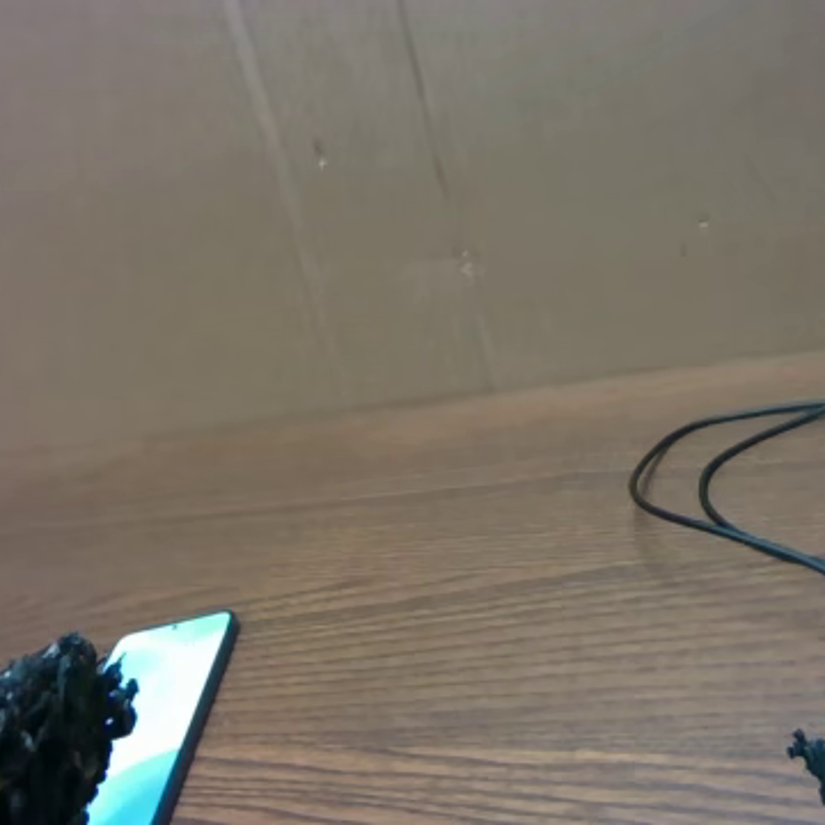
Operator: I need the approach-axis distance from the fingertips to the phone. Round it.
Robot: about 10in
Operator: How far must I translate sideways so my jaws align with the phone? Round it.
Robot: left 7in
